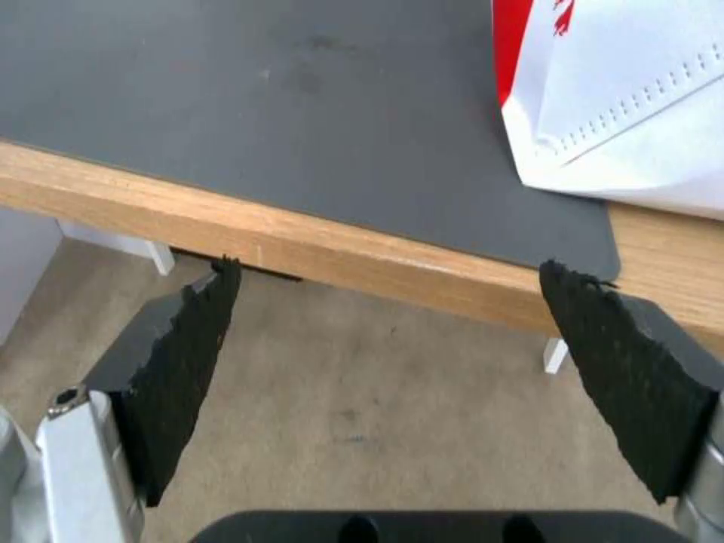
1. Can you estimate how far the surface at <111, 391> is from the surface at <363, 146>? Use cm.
21.2
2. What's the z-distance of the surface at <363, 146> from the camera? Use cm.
26.0
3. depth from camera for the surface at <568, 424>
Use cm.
96.4
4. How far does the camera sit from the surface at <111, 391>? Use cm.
7.2
